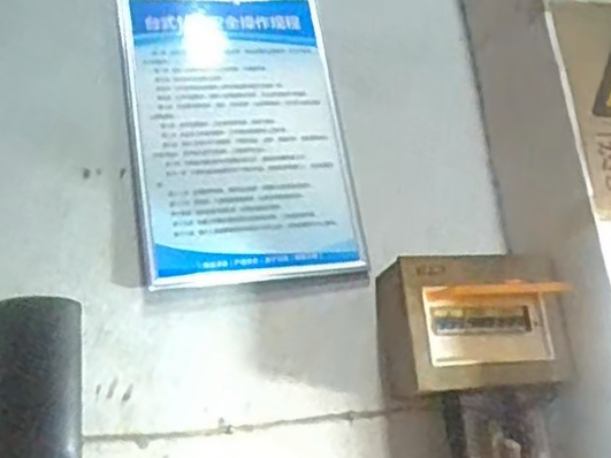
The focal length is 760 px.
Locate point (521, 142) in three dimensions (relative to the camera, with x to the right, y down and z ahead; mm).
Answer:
(427, -172, 1501)

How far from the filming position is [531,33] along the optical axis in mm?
1433

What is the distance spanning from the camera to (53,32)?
4.817 feet

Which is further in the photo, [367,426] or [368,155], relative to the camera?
[368,155]

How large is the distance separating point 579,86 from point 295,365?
713 mm

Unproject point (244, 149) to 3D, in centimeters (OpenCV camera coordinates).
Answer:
(-11.8, -15.5, 146.0)

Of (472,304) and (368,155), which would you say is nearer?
(472,304)

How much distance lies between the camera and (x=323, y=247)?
1.43m

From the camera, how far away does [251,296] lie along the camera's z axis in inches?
54.48

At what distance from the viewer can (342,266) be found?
1.42m

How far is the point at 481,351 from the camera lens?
1333 millimetres

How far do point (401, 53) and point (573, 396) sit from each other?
789 mm

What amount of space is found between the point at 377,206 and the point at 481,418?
1.443 feet

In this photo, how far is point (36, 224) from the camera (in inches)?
52.24

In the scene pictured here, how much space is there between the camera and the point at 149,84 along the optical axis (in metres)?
1.48

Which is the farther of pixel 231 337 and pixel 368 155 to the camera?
pixel 368 155

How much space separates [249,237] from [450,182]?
454 mm

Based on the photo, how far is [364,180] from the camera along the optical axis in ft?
4.94

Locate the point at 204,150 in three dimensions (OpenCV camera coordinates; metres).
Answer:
(-0.194, -0.151, 1.441)

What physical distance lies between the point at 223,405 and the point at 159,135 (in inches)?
20.51

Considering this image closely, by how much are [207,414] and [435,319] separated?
42.7 centimetres
